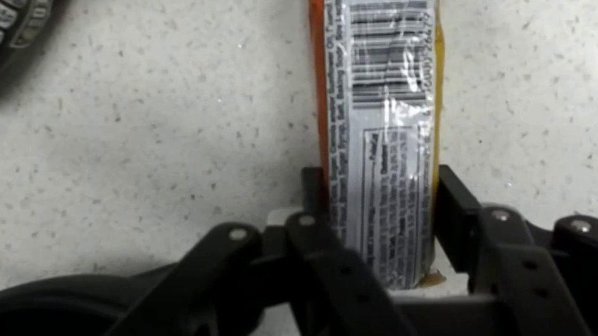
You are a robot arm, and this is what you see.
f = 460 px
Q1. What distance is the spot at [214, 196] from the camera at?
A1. Estimated at 18.1 centimeters.

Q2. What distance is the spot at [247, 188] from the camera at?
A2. Estimated at 17.9 centimeters.

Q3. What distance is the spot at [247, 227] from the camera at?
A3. Estimated at 12.5 centimeters.

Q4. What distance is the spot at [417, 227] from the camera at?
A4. Estimated at 14.9 centimeters.

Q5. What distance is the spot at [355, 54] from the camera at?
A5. Estimated at 13.8 centimeters.

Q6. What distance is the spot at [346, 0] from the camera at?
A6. Estimated at 13.5 centimeters.

